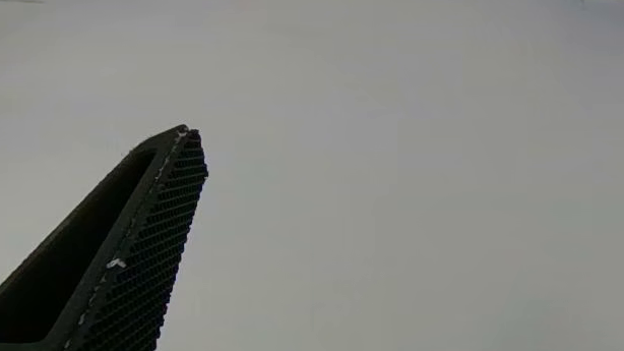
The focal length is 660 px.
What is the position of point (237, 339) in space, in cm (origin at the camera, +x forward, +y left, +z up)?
(25.6, 2.7, -6.2)

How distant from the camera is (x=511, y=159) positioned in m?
0.330

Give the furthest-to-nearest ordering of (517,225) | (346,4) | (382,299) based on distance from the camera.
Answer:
(346,4) → (517,225) → (382,299)

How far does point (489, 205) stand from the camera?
305 millimetres

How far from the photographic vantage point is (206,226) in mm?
303

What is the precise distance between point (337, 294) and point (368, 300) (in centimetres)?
1.3

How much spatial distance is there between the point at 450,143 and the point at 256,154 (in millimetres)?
100

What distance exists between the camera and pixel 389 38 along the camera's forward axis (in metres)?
0.430

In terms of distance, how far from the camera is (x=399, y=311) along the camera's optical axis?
26.1 centimetres

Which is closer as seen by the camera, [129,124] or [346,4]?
[129,124]

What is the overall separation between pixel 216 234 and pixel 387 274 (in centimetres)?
7.8

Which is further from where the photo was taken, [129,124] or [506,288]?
[129,124]

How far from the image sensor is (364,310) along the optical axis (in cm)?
26.2

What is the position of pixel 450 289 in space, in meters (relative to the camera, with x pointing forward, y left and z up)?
(0.268, -0.057, -0.047)

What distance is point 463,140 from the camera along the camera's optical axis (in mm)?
343

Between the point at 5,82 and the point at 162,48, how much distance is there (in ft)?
0.289

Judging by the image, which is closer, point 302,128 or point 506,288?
point 506,288

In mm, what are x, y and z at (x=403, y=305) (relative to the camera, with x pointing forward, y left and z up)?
(263, -37, -52)

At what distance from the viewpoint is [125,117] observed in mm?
369

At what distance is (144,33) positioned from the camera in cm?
44.0

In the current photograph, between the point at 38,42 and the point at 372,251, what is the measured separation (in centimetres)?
26.9

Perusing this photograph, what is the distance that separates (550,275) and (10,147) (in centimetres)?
26.9

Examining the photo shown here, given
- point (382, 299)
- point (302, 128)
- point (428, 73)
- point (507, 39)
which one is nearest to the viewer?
point (382, 299)
